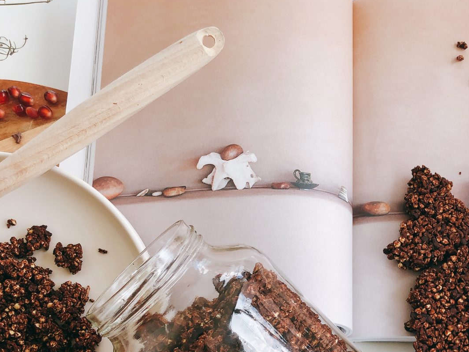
Given the book page located at 242,90 and the jar mouth located at 145,278, return the one closer to the camera. Tell me briefly.
Looks like the jar mouth.
So how far away from us is the point at 112,172 in this picture? Answer in a sentence.
The point at 112,172 sits about 45.9 centimeters away.
For this image, is the point at 286,158 less than 96 centimeters away from the camera?
Yes.
The point at 310,239 — depth? Answer in a sentence.
The camera is 44.1 centimeters from the point at 310,239.
Give me the depth of the point at 15,326. Answer in a sentence.
Its depth is about 39.1 centimeters.
